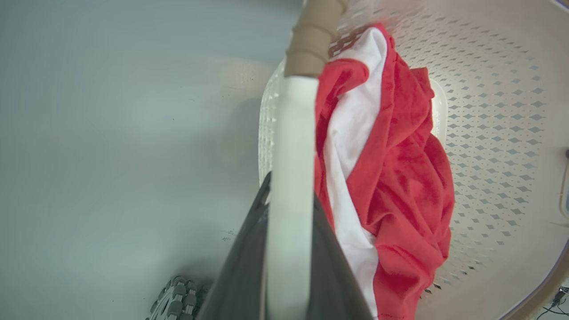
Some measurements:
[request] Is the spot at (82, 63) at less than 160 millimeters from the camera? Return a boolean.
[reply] false
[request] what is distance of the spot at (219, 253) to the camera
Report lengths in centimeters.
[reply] The camera is 41.9 centimeters from the spot at (219, 253).
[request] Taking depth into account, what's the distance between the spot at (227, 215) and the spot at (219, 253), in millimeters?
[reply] Approximately 80 millimeters.
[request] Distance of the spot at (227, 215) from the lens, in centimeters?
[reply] Roughly 40.8 centimeters from the viewpoint.
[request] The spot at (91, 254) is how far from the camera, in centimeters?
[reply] Roughly 33.3 centimeters from the viewpoint.
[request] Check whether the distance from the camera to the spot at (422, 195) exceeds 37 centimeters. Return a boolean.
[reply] false
